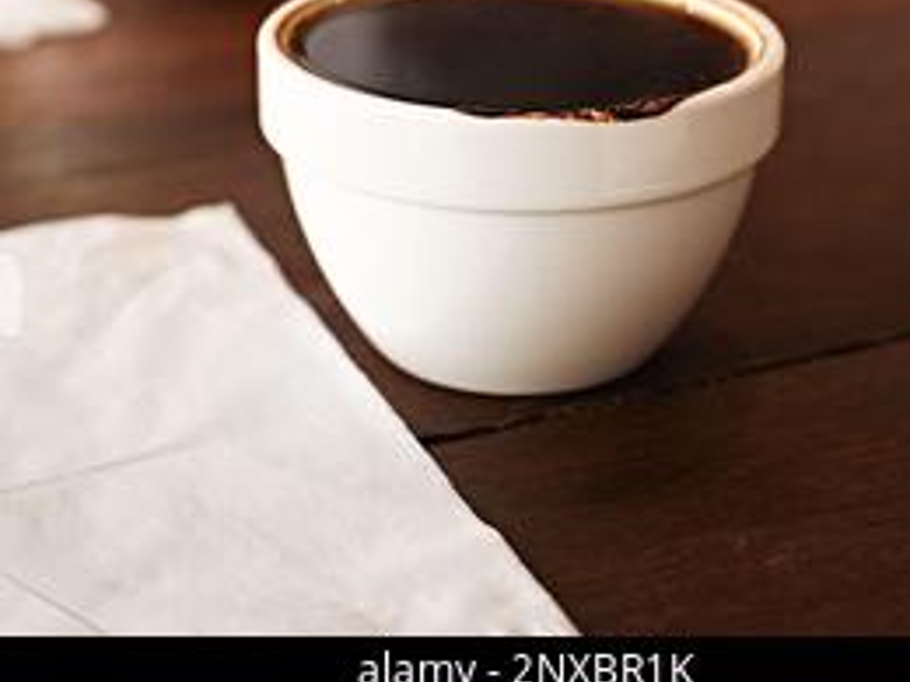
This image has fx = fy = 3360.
Operator: Tell me how far into the scene pixel 449,29 sits, measured from the camera. (Unit: meters) Number only.
Robot: 0.664
Operator: I want to know how far the dark coffee in cup near 519,50 is from the camera. (Unit: meters) Number only.
Robot: 0.654
Operator: Depth estimate for the white ceramic cup near 519,194, please. (Unit: meters) Number only.
Robot: 0.608
Operator: What is the distance between the camera and pixel 908,260, in meters? Number only.
Robot: 0.705
Operator: Give me the range from the camera to pixel 603,365. (Unit: meters) Number only.
Robot: 0.639
Operator: Using depth, how far is the white ceramic cup near 519,194 from the dark coffee in cup near 519,50, in meters? Number only.
Robot: 0.052
Operator: Estimate how far pixel 908,260 lies from pixel 603,365 in the physical scene. (Unit: meters) Number only.
Robot: 0.094
Operator: please estimate depth for pixel 376,211
(Unit: meters) Number only.
Robot: 0.619
